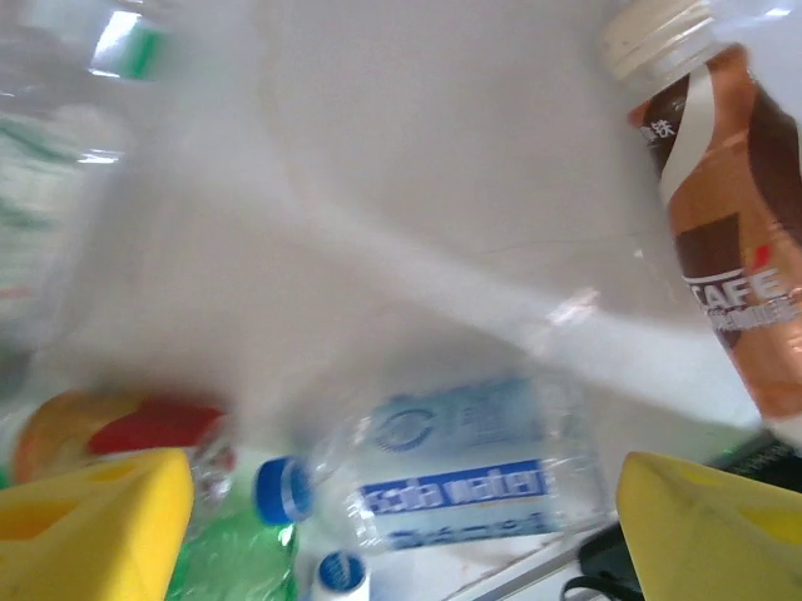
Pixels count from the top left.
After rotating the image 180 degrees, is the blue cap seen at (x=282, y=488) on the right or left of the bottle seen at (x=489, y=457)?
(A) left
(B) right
B

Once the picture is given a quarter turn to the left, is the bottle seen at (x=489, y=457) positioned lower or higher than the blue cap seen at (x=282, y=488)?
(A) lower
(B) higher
B

